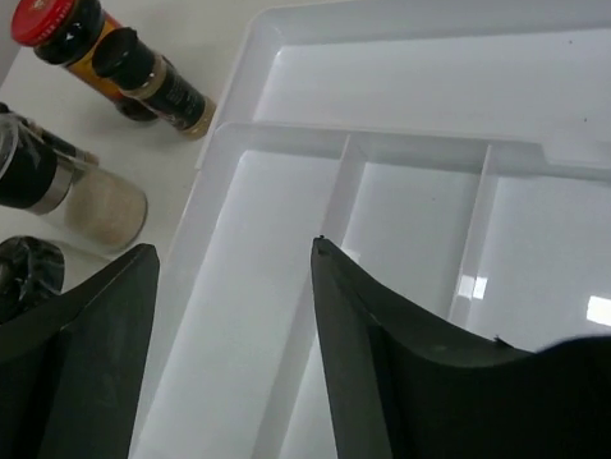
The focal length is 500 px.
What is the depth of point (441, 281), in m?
0.27
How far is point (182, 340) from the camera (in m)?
0.35
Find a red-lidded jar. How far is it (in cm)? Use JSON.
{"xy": [59, 19], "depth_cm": 36.1}
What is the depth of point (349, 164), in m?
0.31
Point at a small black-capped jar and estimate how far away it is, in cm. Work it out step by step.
Position in the image: (143, 74)
Endpoints: (141, 100), (172, 66)
Apparent size = sqrt((172 - 141)**2 + (100 - 66)**2) = 46 px
True size ~ 3.5 cm
Distance = focal length * true size / apparent size = 500 * 3.5 / 46 = 38.0 cm
